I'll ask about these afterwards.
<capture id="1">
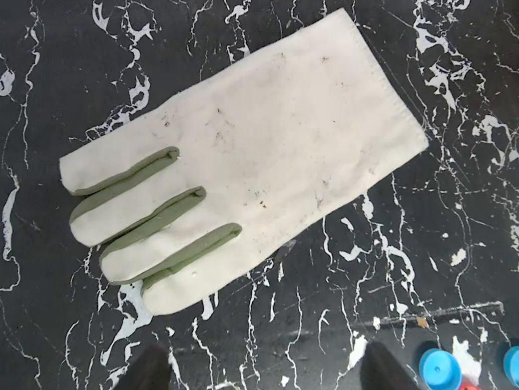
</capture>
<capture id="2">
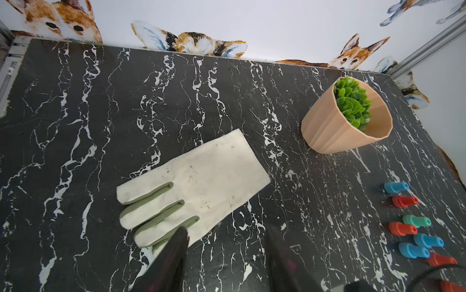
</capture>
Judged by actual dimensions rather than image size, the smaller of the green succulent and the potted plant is the green succulent.
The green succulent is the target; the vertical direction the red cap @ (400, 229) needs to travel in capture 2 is up.
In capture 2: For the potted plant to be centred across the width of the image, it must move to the left.
